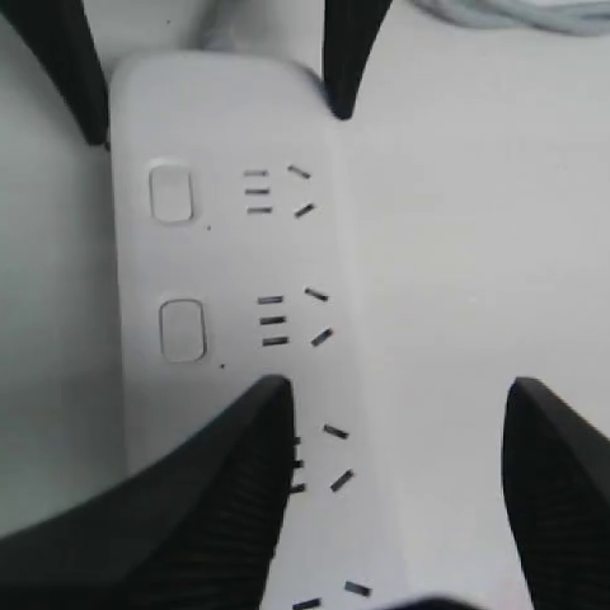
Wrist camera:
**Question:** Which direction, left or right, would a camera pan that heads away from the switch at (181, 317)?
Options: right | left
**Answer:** right

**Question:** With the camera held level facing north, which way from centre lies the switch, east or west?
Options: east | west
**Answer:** west

